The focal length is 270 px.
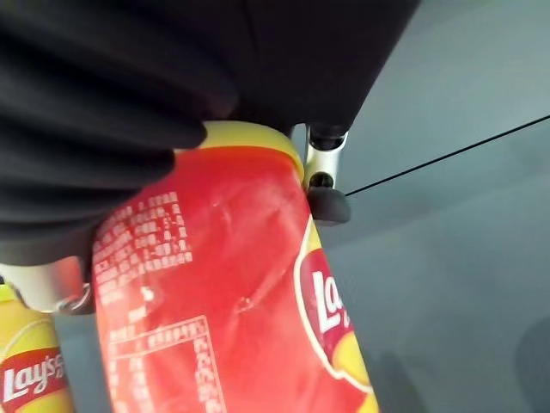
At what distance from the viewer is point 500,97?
229mm

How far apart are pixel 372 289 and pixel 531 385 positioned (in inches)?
5.51

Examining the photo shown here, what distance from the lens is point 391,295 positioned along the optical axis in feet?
0.81

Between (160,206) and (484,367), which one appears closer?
(160,206)

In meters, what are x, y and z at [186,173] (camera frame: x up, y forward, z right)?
(0.013, 0.077, -0.021)

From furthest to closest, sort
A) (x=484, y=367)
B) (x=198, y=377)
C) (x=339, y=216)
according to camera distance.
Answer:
(x=484, y=367) > (x=339, y=216) > (x=198, y=377)

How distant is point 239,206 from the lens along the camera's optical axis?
7.8cm

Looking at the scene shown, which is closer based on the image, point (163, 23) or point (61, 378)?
point (163, 23)

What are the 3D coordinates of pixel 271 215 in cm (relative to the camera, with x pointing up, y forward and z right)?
(0.1, 8.1, 0.3)

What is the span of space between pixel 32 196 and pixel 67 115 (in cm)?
1.9

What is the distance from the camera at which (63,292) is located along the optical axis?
0.276 feet

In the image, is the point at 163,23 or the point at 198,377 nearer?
the point at 163,23

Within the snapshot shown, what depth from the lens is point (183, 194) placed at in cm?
7.7

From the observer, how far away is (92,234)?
78 millimetres

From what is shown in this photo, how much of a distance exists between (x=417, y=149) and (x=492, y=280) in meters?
0.13

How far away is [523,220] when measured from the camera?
0.22m

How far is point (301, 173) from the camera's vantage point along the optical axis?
4.06 inches

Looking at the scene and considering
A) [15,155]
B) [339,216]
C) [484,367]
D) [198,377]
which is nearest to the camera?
[15,155]

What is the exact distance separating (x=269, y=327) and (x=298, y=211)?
0.117 feet

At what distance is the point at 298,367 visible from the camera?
7.3cm

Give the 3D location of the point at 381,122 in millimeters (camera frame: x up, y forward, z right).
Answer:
(91, 255, 111)

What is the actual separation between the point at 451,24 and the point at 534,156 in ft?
0.44

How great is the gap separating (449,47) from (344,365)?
0.29 meters
